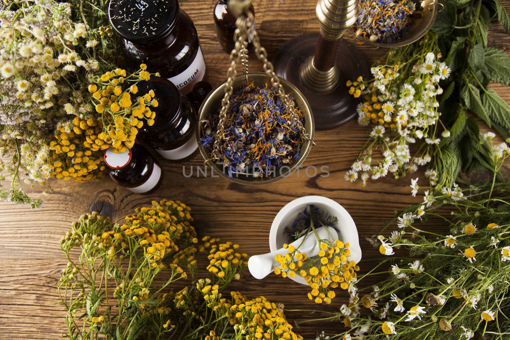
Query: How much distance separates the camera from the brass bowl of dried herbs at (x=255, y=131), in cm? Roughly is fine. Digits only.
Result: 46
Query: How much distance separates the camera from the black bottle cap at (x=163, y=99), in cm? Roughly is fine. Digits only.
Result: 44
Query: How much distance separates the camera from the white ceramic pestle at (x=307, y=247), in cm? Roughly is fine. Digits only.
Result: 47
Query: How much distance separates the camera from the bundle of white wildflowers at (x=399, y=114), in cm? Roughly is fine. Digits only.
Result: 51
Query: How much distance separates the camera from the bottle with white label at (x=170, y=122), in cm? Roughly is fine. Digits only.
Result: 45
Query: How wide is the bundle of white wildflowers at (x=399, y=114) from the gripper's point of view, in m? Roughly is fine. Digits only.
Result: 0.14
